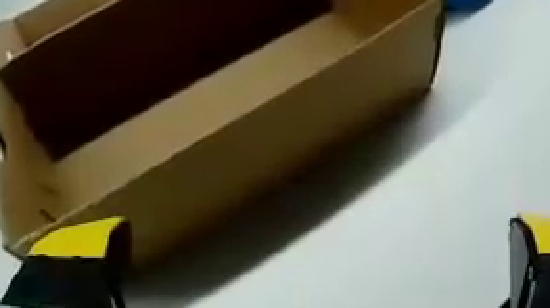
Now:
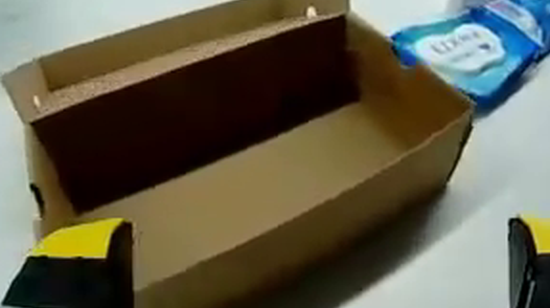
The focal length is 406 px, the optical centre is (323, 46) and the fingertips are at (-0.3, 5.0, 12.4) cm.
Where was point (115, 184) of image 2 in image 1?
[88, 126]
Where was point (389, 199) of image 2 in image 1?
[367, 100]
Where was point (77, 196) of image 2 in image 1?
[49, 141]
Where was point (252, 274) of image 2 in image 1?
[226, 186]
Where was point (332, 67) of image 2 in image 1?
out of view
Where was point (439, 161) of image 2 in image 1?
[417, 59]
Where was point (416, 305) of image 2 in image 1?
[403, 219]
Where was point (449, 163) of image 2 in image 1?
[429, 62]
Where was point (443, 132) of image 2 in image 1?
[407, 19]
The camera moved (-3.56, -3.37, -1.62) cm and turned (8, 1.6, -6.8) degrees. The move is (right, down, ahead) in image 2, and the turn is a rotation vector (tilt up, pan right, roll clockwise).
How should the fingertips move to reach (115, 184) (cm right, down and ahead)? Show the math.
Same point in image 1: (88, 126)
Lens distortion: too large to triangulate
Depth ~ 28.8 cm
Right of the camera ~ -17.1 cm
Down from the camera ~ 11.4 cm
Offset = (right, down, depth) - fingertips = (-17.1, 11.4, 28.8) - (-0.3, 5.0, 12.4) = (-16.8, 6.4, 16.4) cm
Between the fingers? no
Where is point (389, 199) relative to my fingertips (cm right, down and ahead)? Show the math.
Same point in image 1: (367, 100)
Lens distortion: too large to triangulate
Depth ~ 25.1 cm
Right of the camera ~ 4.3 cm
Down from the camera ~ 10.1 cm
Offset = (right, down, depth) - fingertips = (4.3, 10.1, 25.1) - (-0.3, 5.0, 12.4) = (4.6, 5.1, 12.7) cm
Between the fingers? no
